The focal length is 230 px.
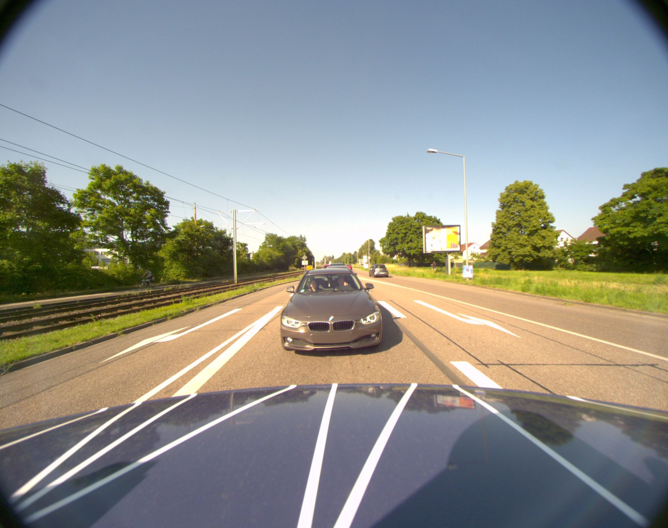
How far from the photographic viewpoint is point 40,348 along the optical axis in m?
5.20

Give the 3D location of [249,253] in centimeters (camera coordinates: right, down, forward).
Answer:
(-1862, -280, 5069)

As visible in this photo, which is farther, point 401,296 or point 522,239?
point 522,239

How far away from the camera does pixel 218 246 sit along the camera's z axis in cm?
3762

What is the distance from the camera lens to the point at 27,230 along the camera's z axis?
17788mm

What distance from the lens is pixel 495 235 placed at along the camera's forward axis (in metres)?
40.2

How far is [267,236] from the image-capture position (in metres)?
72.1

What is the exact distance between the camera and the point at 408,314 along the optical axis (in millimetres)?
7596

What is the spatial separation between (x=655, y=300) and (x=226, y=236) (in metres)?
46.1

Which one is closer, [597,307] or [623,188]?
[597,307]

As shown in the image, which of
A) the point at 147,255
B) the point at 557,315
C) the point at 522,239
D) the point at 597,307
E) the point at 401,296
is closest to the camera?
the point at 557,315

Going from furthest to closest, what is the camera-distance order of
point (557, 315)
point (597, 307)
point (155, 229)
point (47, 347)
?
1. point (155, 229)
2. point (597, 307)
3. point (557, 315)
4. point (47, 347)

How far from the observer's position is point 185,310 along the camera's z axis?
9126 millimetres

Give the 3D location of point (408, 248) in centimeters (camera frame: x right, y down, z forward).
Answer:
(1808, -441, 5797)

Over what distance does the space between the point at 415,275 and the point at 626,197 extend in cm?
2720

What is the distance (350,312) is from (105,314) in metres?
11.6

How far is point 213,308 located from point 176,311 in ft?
4.30

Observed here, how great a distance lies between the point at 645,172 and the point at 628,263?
12879mm

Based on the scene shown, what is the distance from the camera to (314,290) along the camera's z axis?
230 inches

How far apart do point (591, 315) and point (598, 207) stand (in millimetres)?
33485

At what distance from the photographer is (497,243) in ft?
131

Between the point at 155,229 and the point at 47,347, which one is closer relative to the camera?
the point at 47,347

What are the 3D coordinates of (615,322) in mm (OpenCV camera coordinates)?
(7841, 1558, 6568)
